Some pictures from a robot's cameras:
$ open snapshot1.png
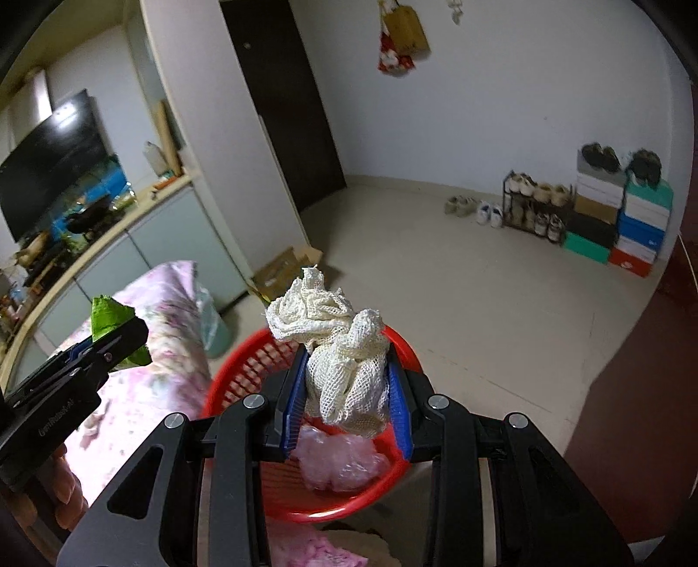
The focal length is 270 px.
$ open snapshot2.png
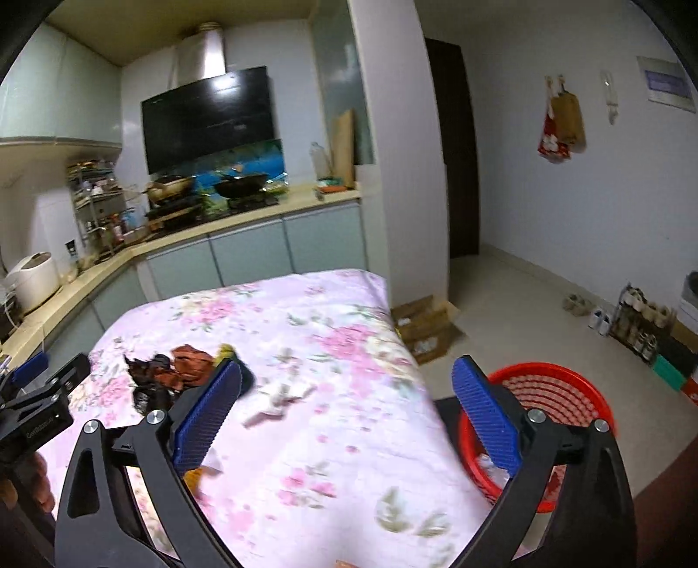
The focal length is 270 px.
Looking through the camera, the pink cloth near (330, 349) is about 0.36 m away.
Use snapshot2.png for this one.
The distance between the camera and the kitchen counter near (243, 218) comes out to 1.15 m.
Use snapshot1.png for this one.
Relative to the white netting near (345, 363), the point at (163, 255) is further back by 0.96 m.
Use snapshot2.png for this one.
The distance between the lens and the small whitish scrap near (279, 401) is 0.28 m.
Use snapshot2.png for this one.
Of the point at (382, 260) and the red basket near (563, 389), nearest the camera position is the red basket near (563, 389).
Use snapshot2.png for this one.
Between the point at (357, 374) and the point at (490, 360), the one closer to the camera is the point at (357, 374).
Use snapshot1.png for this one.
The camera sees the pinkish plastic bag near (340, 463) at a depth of 0.23 m.
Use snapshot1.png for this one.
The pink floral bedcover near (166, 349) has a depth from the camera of 0.28 m.
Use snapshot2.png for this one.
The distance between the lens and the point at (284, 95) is 1.39 m.
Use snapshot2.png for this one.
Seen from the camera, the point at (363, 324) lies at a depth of 0.41 m.
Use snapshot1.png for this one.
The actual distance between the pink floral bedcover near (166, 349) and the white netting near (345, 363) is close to 0.30 m.
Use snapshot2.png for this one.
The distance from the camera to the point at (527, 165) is 1.55 m.
